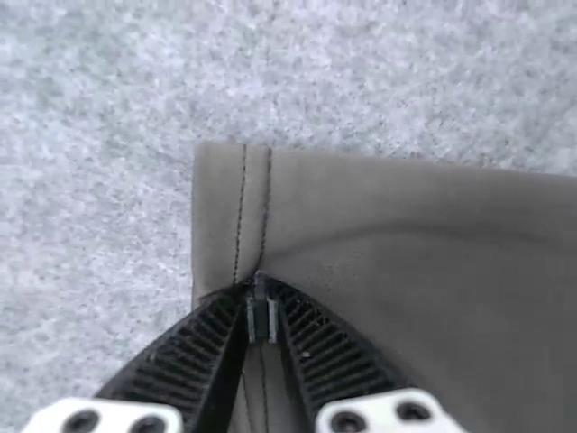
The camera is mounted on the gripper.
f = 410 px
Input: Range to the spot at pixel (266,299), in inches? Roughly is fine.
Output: 4 in
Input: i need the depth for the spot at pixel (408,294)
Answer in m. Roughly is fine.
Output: 0.12 m
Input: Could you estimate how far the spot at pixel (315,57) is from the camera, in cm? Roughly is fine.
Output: 12 cm
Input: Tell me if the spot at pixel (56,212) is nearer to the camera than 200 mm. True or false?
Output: true
